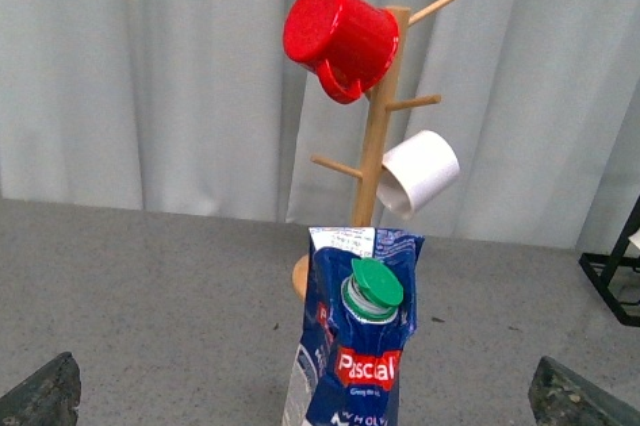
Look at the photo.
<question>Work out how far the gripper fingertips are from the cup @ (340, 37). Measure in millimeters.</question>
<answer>around 369 mm</answer>
